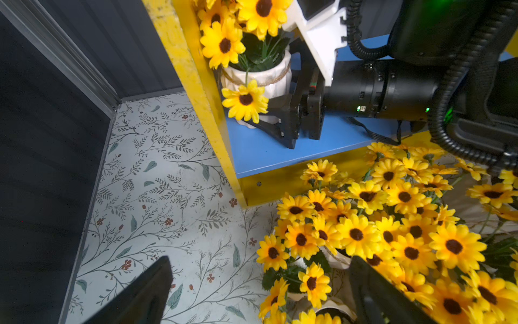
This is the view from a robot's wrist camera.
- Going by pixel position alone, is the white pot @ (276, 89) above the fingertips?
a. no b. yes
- b
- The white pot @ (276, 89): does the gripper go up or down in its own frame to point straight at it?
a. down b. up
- b
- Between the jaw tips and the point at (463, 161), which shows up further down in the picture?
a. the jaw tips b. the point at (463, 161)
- a
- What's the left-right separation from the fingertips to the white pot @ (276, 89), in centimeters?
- Right: 1.9 centimeters
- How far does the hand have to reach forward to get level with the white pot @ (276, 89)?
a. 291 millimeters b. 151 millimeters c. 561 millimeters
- b
